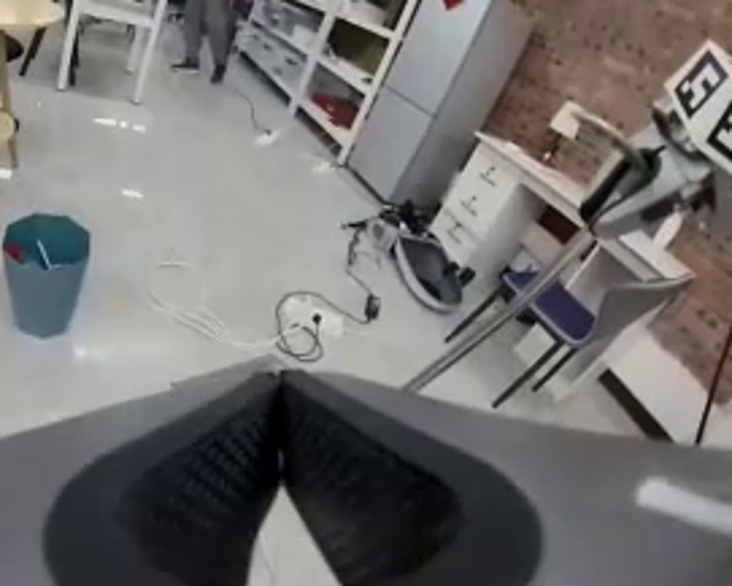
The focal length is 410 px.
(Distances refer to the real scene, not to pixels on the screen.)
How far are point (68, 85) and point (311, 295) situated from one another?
2.04 metres

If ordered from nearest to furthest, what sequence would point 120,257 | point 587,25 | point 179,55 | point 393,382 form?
point 120,257 < point 393,382 < point 587,25 < point 179,55

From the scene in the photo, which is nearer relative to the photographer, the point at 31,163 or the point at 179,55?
the point at 31,163

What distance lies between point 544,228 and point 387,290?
110.4 centimetres

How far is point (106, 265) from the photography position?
1174 mm

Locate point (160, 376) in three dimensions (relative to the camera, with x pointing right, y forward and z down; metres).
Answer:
(-0.542, 1.039, 0.251)

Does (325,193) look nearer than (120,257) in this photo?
No

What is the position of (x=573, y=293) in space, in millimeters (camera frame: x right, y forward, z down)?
(923, 1827, 29)

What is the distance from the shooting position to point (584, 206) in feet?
1.33

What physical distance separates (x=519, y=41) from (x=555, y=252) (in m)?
1.30

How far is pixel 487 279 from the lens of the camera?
8.285 feet

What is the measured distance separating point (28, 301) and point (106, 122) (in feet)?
4.90

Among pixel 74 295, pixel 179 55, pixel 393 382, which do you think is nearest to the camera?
pixel 74 295

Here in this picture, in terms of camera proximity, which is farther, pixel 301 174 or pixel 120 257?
pixel 301 174

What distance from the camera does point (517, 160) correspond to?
197.7cm

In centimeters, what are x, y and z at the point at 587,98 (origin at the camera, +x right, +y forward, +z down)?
(134.1, 214.3, -104.0)

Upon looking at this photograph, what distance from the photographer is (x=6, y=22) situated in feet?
1.98

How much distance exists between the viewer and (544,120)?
235.3 cm

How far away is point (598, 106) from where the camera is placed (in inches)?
82.96

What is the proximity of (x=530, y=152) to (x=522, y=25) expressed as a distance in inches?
30.98

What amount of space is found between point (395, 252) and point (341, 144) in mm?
1162

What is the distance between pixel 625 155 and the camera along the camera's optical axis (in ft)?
1.19

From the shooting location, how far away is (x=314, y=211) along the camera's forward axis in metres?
2.13
